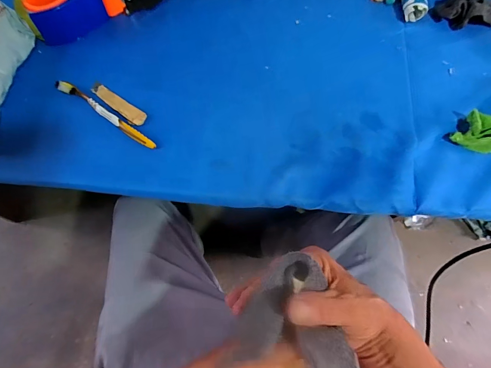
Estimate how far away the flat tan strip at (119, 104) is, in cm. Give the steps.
Opposite edges: (91, 88), (144, 123)
Real size ~ 9.5 cm
Apparent size = sqrt((144 - 91)**2 + (123 - 88)**2) = 64 px
Focal length ~ 300 px
Distance from the camera = focal length * real size / apparent size = 300 * 9.5 / 64 = 44.5 cm
